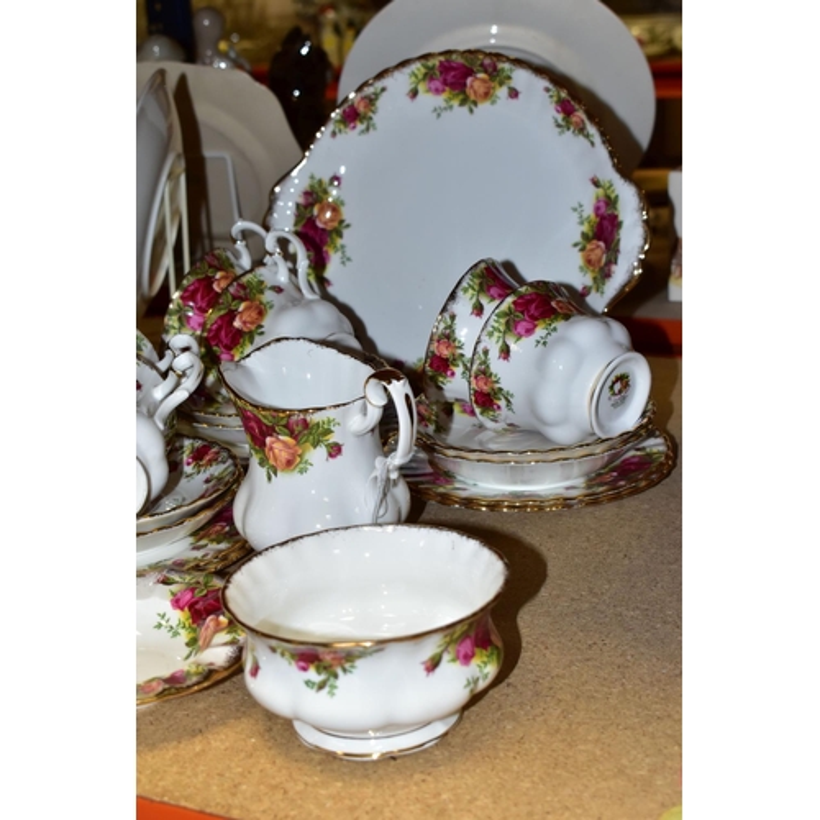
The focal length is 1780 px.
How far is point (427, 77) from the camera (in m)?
1.013
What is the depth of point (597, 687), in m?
0.712
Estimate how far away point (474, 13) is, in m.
1.123
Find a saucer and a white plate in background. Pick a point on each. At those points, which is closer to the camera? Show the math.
Saucer: at (553, 497), depth ≈ 86.5 cm
White plate in background: at (227, 148), depth ≈ 128.0 cm
Depths: 86.5 < 128.0
Answer: saucer
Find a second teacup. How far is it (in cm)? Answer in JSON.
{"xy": [556, 369], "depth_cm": 87.4}
